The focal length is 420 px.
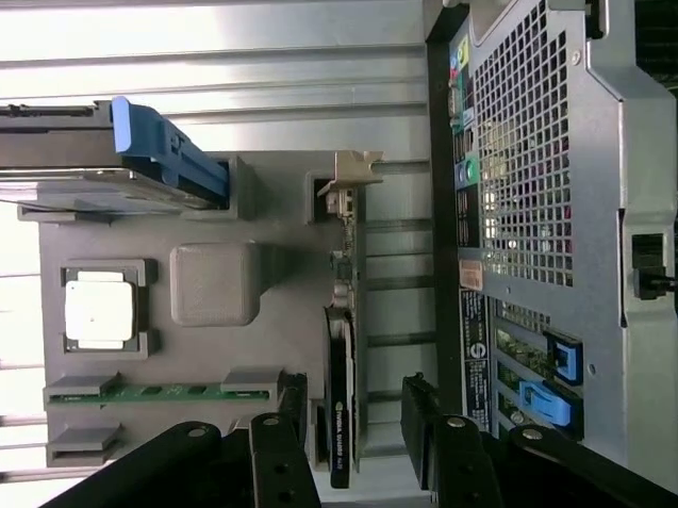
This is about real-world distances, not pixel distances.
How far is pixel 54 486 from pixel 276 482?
0.31 m

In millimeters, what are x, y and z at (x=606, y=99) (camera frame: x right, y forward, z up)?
(81, 127, 47)

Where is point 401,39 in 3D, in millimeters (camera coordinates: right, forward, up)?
(43, 284, 145)

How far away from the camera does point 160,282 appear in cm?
27.9

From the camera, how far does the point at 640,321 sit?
0.12 metres

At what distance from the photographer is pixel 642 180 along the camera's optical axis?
0.12 meters

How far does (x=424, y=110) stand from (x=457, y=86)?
0.03 metres

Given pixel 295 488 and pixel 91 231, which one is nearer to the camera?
pixel 295 488

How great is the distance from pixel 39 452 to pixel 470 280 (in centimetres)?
31.7

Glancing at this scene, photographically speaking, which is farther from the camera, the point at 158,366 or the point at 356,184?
the point at 158,366

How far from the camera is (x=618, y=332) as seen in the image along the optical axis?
0.13 meters

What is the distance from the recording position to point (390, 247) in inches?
11.46

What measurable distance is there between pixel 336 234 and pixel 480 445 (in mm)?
204

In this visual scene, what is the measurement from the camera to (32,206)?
22.9 centimetres

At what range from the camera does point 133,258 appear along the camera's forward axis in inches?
10.93

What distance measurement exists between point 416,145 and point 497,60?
0.09 meters

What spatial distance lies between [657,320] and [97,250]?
0.979 ft

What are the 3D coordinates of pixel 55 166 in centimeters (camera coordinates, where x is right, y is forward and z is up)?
(-8.8, 12.9, 2.7)

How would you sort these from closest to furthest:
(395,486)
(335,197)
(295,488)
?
(295,488) < (335,197) < (395,486)

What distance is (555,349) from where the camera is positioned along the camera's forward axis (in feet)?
0.53

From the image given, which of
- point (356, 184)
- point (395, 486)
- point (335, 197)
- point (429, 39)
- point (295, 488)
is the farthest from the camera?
point (395, 486)

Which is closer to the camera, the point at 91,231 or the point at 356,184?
the point at 356,184

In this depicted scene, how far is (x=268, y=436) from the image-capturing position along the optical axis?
0.311ft
